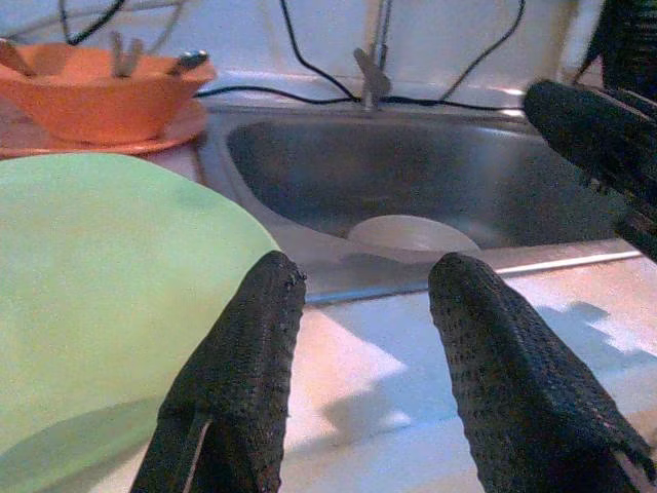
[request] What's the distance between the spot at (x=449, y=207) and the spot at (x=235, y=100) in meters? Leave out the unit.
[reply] 0.349
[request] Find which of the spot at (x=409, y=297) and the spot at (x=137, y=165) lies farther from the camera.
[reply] spot at (x=137, y=165)
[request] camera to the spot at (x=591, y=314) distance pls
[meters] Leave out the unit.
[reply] 0.212
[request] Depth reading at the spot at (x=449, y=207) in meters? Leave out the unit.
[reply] 0.642
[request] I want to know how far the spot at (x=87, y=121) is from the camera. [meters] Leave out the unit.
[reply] 0.295
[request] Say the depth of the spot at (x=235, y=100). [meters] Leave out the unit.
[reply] 0.543
